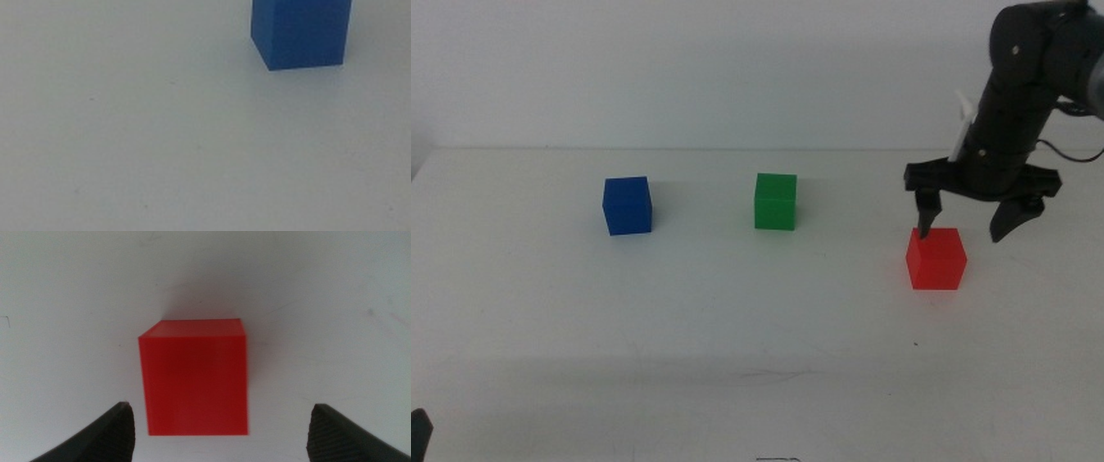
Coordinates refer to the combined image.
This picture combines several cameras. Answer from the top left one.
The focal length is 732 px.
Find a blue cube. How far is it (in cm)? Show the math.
Location: (301, 14)
Opposite edges: (251, 20), (349, 14)
Apparent size = √((349 - 251)² + (20 - 14)²) = 98 px
Actual size ≈ 6.4 cm
Distance = focal length · actual size / apparent size = 732 · 6.4 / 98 = 47.8 cm
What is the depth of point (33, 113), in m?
0.440
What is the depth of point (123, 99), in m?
0.454
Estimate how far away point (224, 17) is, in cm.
55.2
